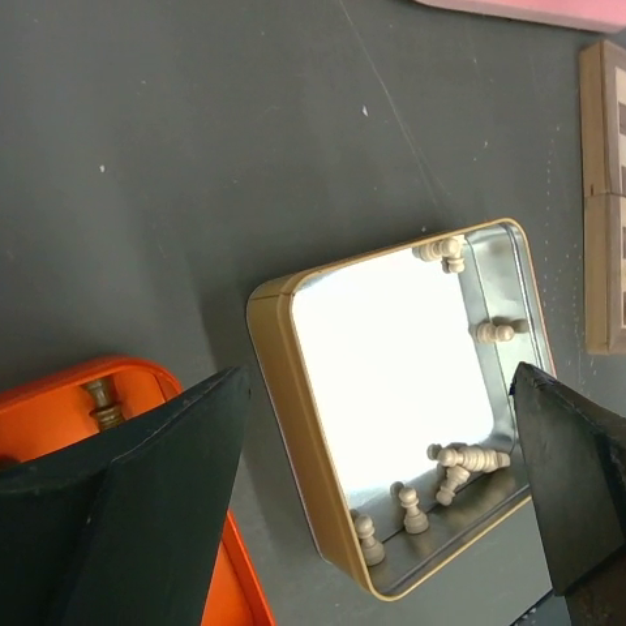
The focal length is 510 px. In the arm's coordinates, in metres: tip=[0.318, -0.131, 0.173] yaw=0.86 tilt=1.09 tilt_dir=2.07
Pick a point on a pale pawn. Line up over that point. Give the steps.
Pale pawn: pixel (416, 522)
Going straight down, the gripper lands at: (223, 375)
Error right in the picture ≈ 0.125 m
Error up in the picture ≈ -0.095 m
Picture right, in the arm's axes = (cos(yaw), sin(yaw)) = (cos(0.86), sin(0.86)) = (0.652, 0.758)
Picture up, in the arm's axes = (-sin(yaw), cos(yaw)) = (-0.758, 0.652)
Move = error right * picture right + error up * picture up = 0.125 * (0.652, 0.758) + (-0.095) * (-0.758, 0.652) = (0.154, 0.033) m
Goal = tip + move = (0.318, -0.131) + (0.154, 0.033) = (0.472, -0.098) m
Distance to move = sqrt(0.154^2 + 0.033^2) = 0.157 m
Lined up before the move (within 0.02 m)? 0.157 >= 0.02, so no
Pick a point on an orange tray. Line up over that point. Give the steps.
Orange tray: pixel (31, 420)
Going straight down, the gripper lands at: (223, 375)
Error right in the picture ≈ -0.087 m
Error up in the picture ≈ -0.020 m
Picture right, in the arm's axes = (cos(yaw), sin(yaw)) = (cos(0.86), sin(0.86)) = (0.652, 0.758)
Picture up, in the arm's axes = (-sin(yaw), cos(yaw)) = (-0.758, 0.652)
Move = error right * picture right + error up * picture up = -0.087 * (0.652, 0.758) + (-0.020) * (-0.758, 0.652) = (-0.042, -0.079) m
Goal = tip + move = (0.318, -0.131) + (-0.042, -0.079) = (0.276, -0.210) m
Distance to move = sqrt((-0.042)^2 + (-0.079)^2) = 0.089 m
Lined up before the move (within 0.02 m)? 0.089 >= 0.02, so no
